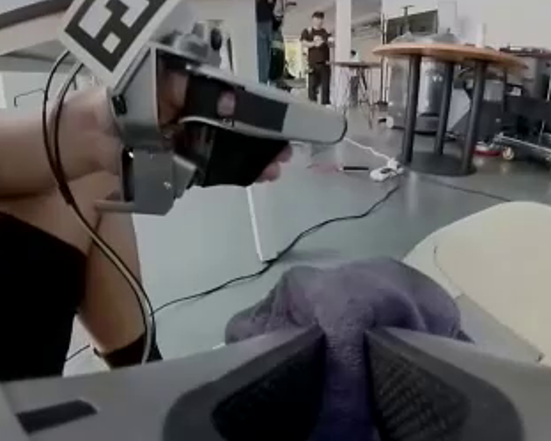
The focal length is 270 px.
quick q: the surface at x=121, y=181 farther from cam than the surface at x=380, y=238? no
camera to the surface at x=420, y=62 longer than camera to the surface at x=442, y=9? no
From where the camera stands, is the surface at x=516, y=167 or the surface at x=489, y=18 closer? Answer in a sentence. Measured from the camera, the closer of the surface at x=516, y=167 and the surface at x=489, y=18 is the surface at x=516, y=167.
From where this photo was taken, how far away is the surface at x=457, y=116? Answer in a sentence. From the viewpoint of this photo, the surface at x=457, y=116 is 1.78m away.
